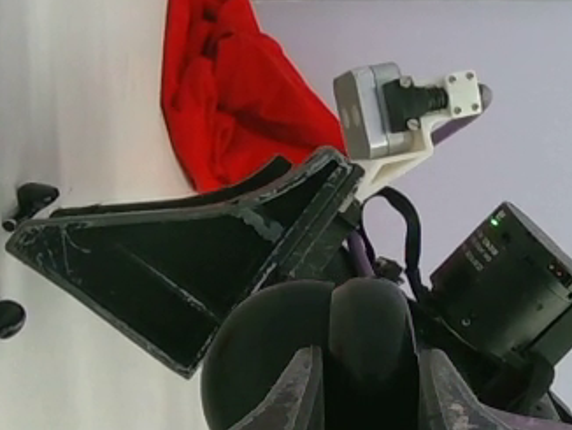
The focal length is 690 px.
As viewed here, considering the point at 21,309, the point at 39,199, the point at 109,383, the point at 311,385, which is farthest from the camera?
the point at 109,383

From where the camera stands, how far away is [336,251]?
287 millimetres

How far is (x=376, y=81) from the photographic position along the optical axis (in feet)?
1.025

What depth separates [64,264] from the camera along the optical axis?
0.257 meters

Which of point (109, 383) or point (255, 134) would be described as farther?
point (255, 134)

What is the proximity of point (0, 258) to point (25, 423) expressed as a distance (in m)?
0.076

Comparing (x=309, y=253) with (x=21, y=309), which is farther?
(x=21, y=309)

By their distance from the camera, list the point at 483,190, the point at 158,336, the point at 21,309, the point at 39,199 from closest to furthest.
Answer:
the point at 158,336 → the point at 21,309 → the point at 39,199 → the point at 483,190

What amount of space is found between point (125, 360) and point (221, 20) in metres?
0.382

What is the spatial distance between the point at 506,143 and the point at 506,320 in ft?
1.907

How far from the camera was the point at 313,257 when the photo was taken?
278 millimetres

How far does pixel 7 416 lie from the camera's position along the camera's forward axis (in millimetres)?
302

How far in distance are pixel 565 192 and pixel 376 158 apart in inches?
23.59

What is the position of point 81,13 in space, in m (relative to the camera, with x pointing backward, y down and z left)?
(-0.427, -0.116, 0.117)

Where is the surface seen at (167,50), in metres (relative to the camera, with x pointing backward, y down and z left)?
(-0.636, -0.144, 0.102)

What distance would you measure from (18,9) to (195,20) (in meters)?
0.377

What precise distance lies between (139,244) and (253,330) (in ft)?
0.355

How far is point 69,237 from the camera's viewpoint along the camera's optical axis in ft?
0.845

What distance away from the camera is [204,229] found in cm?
26.0

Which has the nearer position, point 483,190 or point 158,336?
point 158,336

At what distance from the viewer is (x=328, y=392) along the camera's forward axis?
13.7 centimetres

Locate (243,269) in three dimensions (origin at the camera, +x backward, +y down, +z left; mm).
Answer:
(-261, 21, 16)

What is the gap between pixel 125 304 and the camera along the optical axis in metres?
0.259
